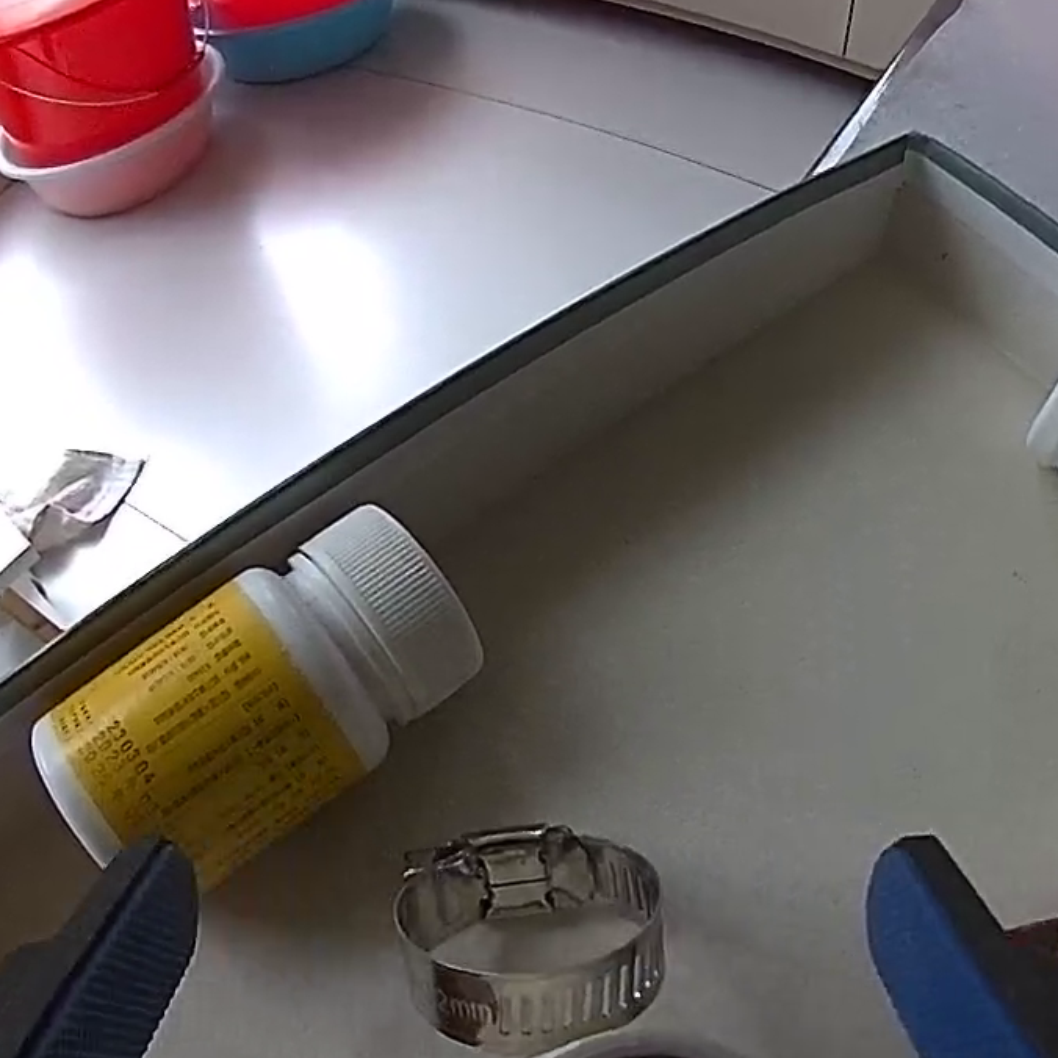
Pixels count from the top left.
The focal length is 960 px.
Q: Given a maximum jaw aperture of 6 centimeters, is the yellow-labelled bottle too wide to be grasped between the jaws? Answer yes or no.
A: no
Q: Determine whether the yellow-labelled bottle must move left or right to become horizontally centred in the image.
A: right
